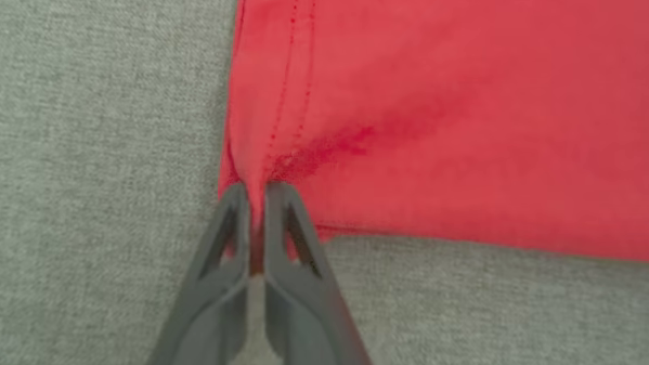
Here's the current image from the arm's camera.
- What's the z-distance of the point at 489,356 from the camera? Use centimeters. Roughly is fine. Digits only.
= 13
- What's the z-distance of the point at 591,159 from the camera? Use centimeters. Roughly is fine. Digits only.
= 14
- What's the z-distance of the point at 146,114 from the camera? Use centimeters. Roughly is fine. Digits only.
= 12
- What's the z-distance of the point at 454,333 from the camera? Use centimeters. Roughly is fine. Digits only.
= 13
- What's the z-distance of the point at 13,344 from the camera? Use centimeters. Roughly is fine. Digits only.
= 10
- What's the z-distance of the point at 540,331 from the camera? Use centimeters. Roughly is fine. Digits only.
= 13
